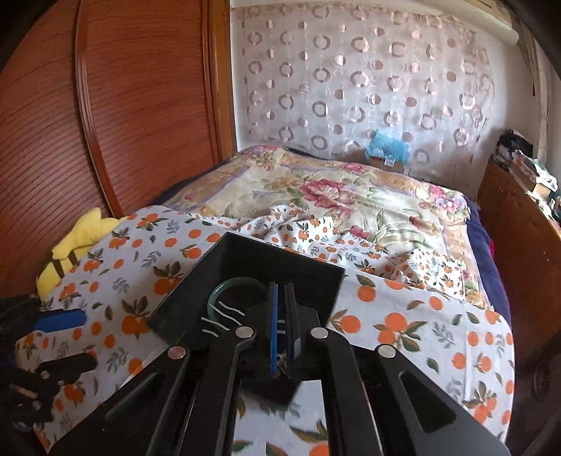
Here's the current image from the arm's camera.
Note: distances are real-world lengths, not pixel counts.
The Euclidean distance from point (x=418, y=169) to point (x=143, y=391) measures 79.8 in.
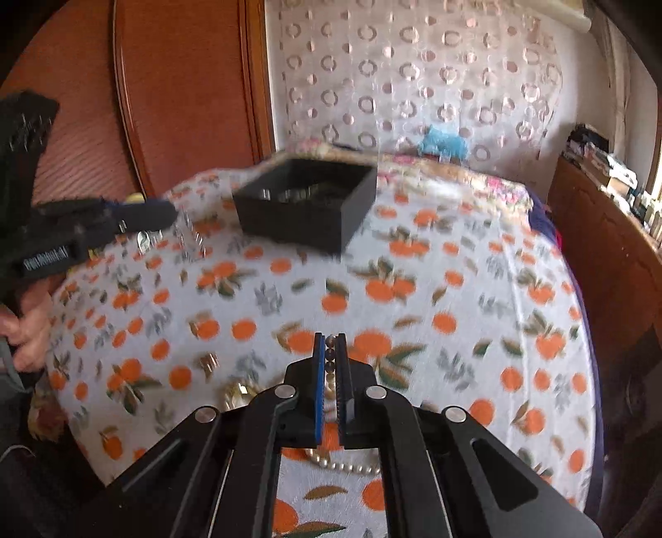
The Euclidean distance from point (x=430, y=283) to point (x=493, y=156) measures 77.1 in.
